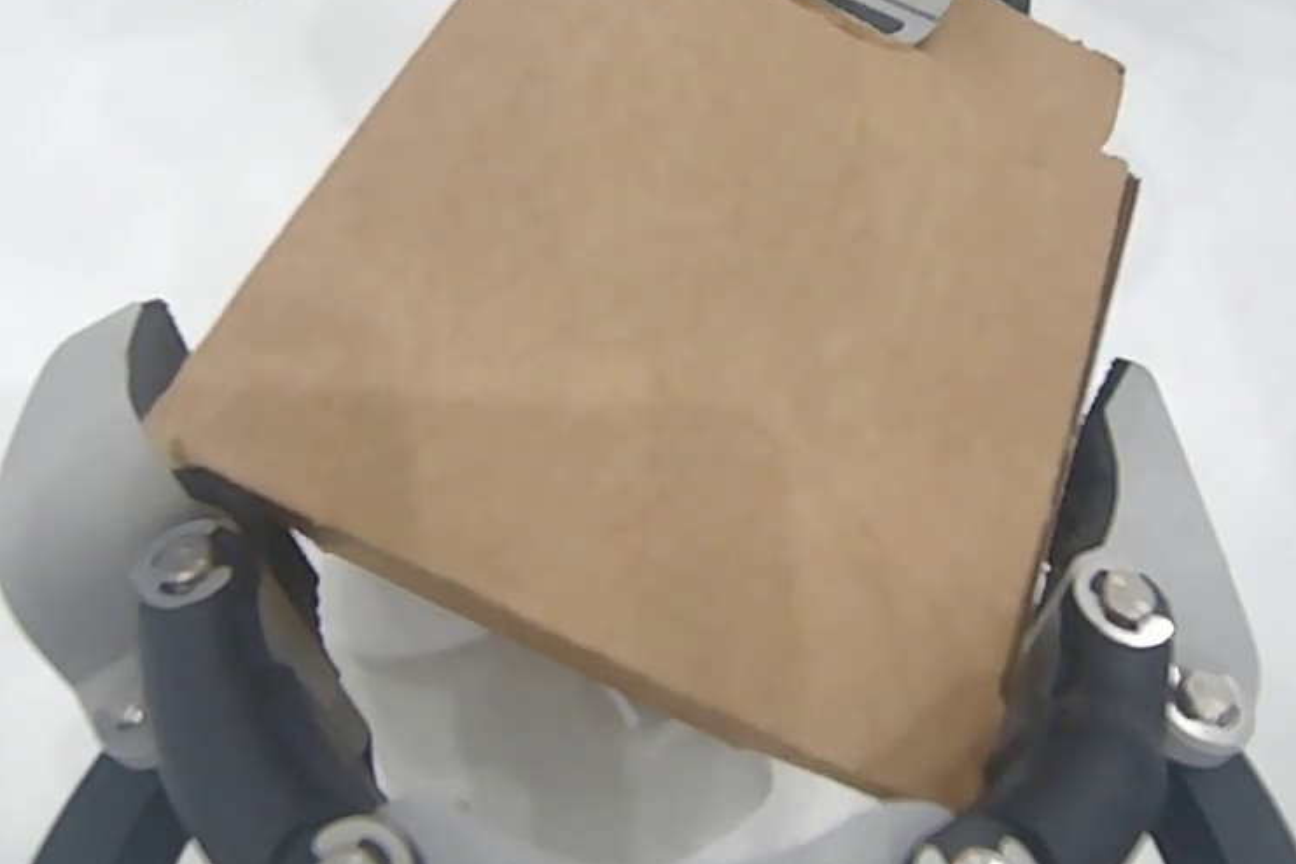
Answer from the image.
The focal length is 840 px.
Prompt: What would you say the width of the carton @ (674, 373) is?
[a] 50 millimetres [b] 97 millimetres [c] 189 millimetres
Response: b

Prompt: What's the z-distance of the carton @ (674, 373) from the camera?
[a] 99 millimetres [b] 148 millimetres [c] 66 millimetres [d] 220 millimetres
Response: a

